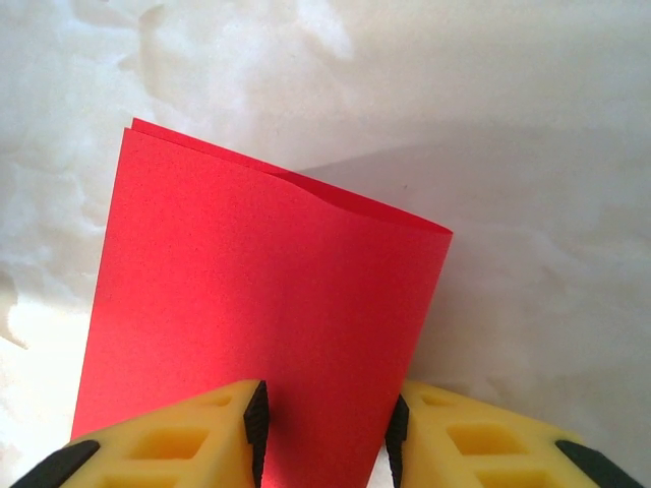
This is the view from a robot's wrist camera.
For the next grasp on the red sheet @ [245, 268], shift left or shift right? Tell me briefly.
Left, I think.
how far is the red sheet in front of gripper along the direction its pointing
(in m) Tell me briefly.
Approx. 0.019 m.
